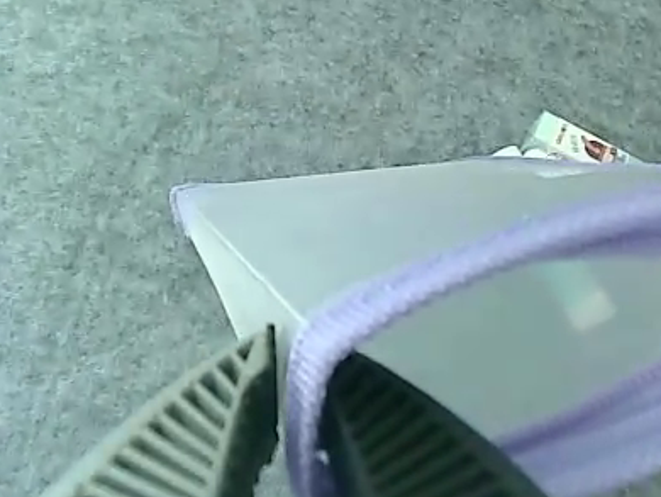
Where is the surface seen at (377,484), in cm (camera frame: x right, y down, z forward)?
(0.6, 3.0, 9.8)

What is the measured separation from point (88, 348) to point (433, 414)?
20.1 cm

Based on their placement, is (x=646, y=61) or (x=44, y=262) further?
(x=646, y=61)

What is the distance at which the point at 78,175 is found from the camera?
304 mm

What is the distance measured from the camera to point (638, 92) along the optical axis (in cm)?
35.8

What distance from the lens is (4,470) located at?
26.5cm

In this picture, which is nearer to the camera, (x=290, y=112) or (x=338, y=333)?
(x=338, y=333)

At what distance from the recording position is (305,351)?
116mm

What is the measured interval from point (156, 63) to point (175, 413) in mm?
243

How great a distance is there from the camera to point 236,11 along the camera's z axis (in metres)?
0.340

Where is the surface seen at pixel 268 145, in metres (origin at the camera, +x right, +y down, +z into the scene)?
(-0.026, -0.044, 0.321)

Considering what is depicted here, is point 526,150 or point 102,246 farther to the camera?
point 526,150

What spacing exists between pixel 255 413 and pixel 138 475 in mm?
23

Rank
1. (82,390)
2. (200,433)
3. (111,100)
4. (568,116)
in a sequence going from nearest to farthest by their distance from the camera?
(200,433) → (82,390) → (111,100) → (568,116)

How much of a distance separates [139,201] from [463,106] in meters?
0.148

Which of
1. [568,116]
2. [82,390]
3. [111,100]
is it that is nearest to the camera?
[82,390]

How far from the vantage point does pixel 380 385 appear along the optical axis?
119 millimetres

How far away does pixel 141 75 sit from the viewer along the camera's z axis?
322mm

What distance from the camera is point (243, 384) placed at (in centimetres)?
11.8

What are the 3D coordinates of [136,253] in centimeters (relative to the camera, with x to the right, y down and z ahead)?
(-7.5, 0.2, 29.7)

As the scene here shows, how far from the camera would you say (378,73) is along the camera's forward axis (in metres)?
0.340

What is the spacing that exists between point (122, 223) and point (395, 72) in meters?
0.137

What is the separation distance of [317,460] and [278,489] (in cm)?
16.1
